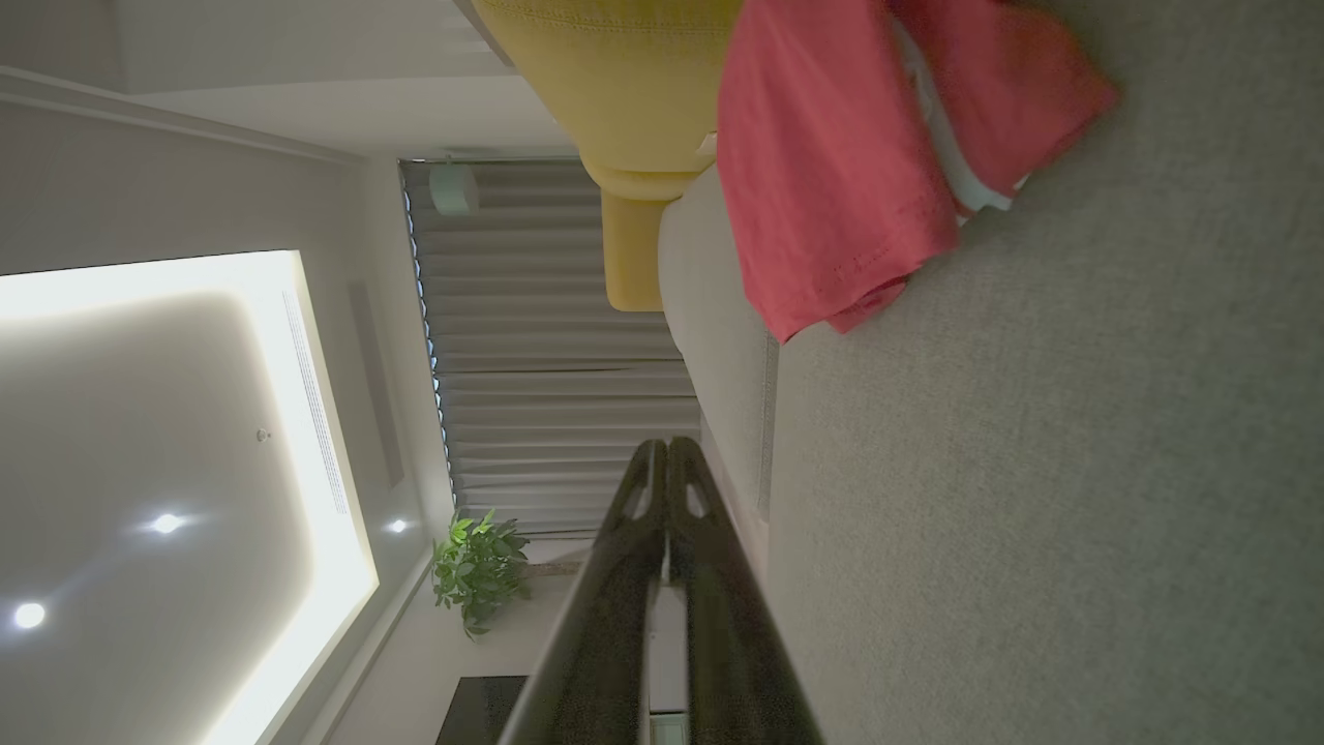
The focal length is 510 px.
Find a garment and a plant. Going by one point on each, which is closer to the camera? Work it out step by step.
Garment: pixel (843, 208), depth ~ 19.9 cm
Plant: pixel (480, 562), depth ~ 351.6 cm
Compare the depths: 19.9 < 351.6
Closer to the camera: garment
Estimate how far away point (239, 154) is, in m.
2.41
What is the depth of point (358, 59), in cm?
157.6
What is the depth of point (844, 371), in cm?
26.8
